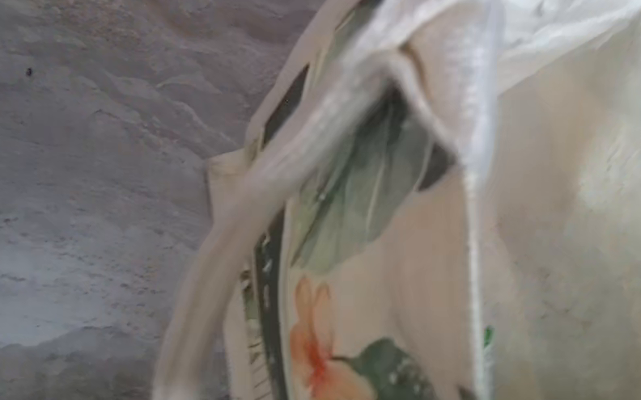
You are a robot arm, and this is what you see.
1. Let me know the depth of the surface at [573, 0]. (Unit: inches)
About 6.2 inches.
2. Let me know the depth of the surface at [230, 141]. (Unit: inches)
13.7 inches or so.
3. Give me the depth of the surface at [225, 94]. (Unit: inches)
Close to 14.1 inches.
